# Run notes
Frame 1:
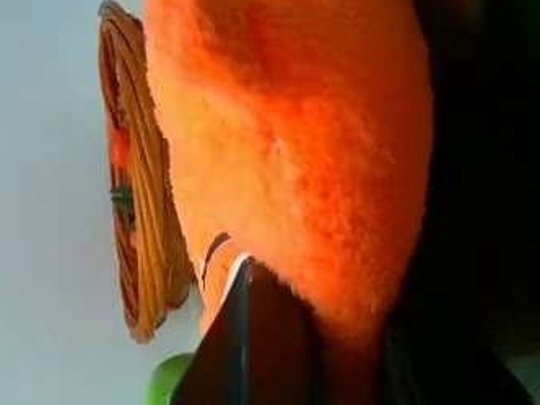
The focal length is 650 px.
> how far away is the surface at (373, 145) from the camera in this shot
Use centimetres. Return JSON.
{"value_cm": 6.6}
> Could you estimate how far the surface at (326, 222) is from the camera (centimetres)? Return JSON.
{"value_cm": 6.5}
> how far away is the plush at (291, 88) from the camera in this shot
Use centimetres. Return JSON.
{"value_cm": 6.6}
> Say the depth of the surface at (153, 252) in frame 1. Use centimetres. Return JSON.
{"value_cm": 42.4}
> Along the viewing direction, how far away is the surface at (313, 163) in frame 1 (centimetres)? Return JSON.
{"value_cm": 6.4}
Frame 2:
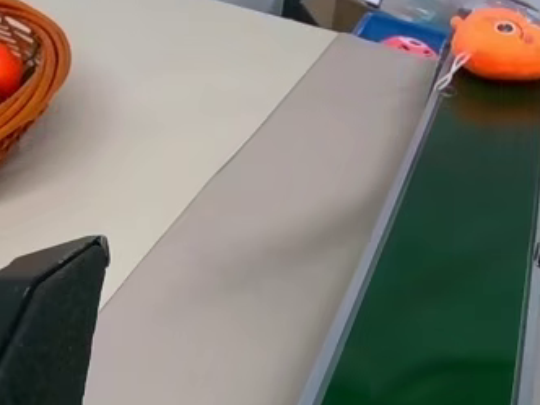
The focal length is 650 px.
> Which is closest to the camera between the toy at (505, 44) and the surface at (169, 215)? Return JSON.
{"value": "surface at (169, 215)"}
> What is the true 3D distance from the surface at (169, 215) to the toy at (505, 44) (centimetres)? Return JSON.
{"value_cm": 28.9}
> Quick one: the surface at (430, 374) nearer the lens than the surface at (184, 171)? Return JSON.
{"value": true}
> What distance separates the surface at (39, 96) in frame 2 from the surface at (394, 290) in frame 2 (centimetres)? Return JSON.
{"value_cm": 24.8}
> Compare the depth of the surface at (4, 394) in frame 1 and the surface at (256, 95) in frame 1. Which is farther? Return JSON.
{"value": "surface at (4, 394) in frame 1"}
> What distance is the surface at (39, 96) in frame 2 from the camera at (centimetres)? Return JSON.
{"value_cm": 40.2}
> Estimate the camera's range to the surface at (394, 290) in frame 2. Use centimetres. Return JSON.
{"value_cm": 31.0}
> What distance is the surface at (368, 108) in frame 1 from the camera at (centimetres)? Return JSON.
{"value_cm": 6.7}
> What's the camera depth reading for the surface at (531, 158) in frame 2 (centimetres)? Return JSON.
{"value_cm": 42.7}
